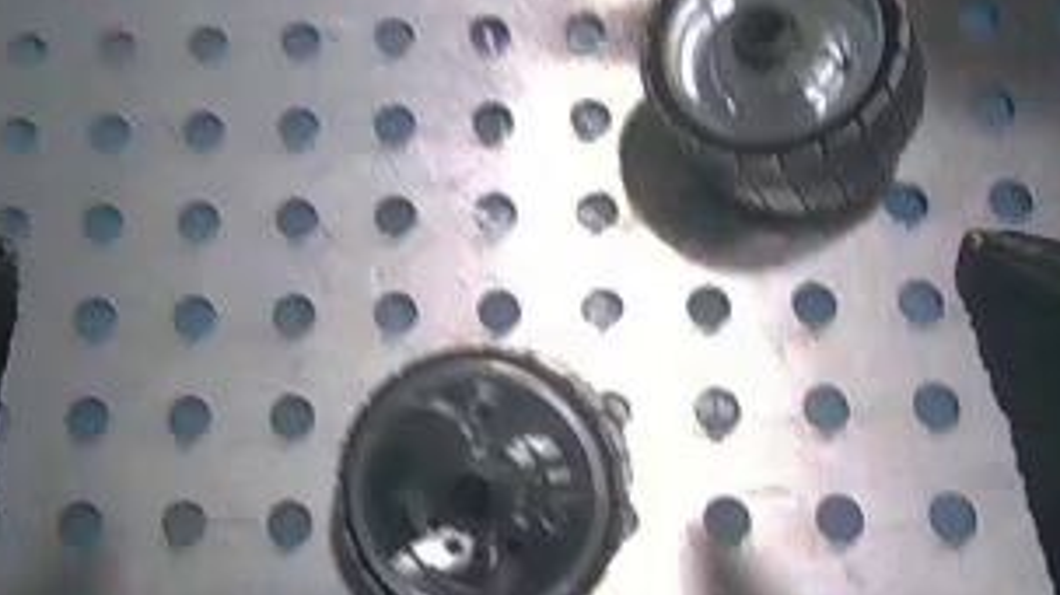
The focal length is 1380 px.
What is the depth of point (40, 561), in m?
0.19
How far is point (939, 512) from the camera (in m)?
0.18
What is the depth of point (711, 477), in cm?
18.4
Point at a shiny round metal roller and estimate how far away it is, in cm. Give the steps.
Location: (488, 477)
Opposite edges: (337, 502), (627, 502)
Apparent size = 627 − 337 = 290 px
Real size ≈ 3.7 cm
Distance from the camera = focal length × real size ÷ apparent size = 1380 × 3.7 ÷ 290 = 17.6 cm
